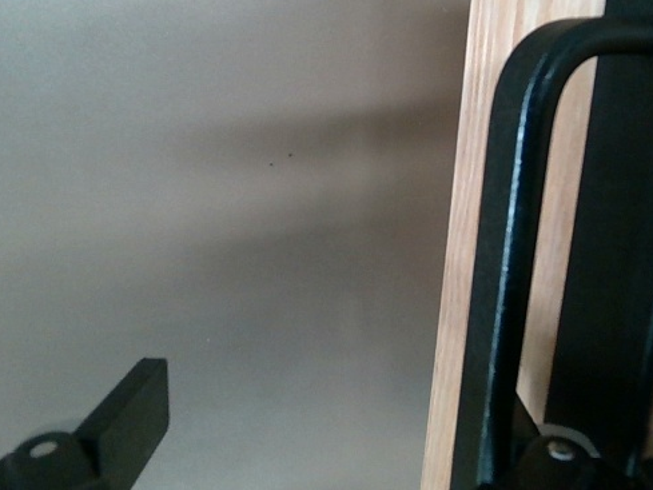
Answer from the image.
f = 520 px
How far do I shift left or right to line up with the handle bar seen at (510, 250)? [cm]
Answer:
right by 4.1
